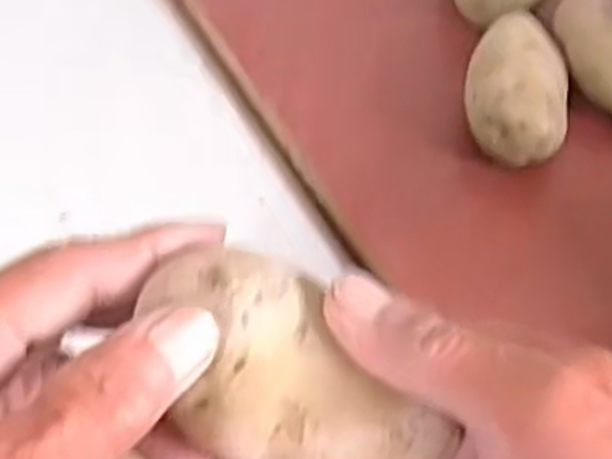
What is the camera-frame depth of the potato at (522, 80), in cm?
55.1
